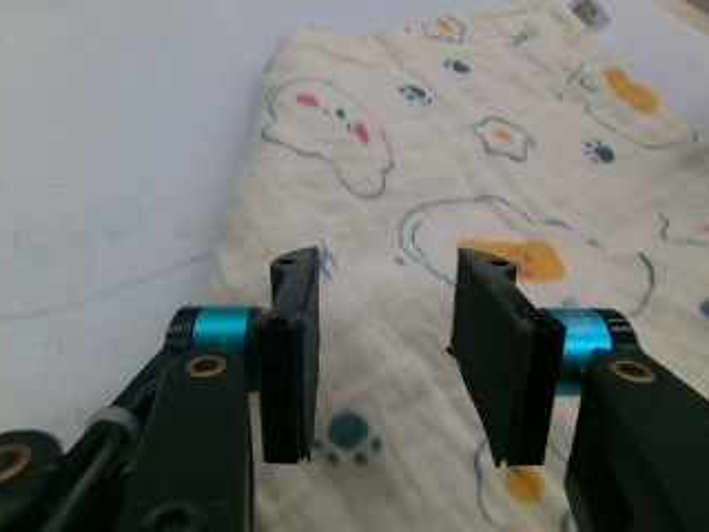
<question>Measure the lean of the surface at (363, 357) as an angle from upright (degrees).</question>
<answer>87</answer>
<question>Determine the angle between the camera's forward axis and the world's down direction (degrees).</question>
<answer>37</answer>
